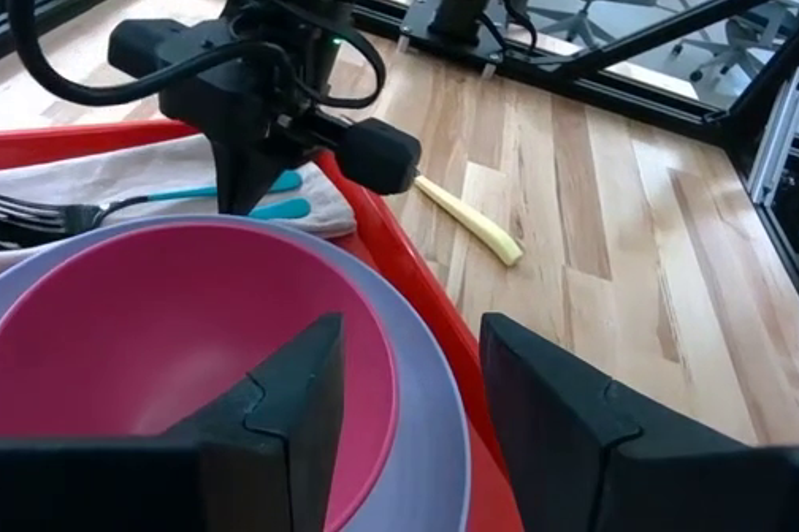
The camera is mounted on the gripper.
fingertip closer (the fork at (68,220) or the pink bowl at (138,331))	The pink bowl.
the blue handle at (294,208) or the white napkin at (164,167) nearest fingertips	The blue handle.
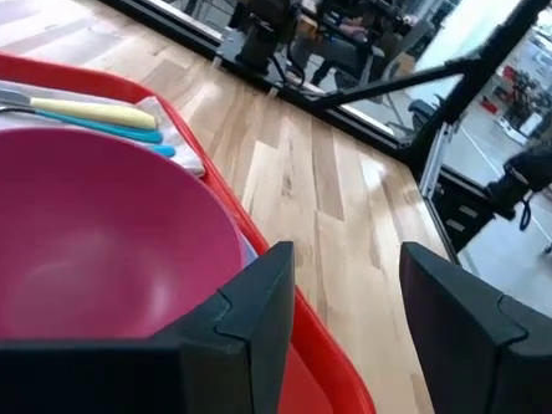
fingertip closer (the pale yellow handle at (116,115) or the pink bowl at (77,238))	The pink bowl.
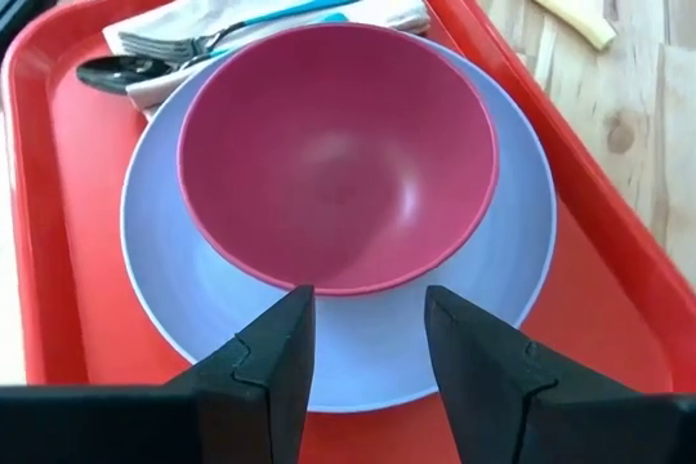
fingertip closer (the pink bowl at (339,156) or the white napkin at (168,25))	The pink bowl.
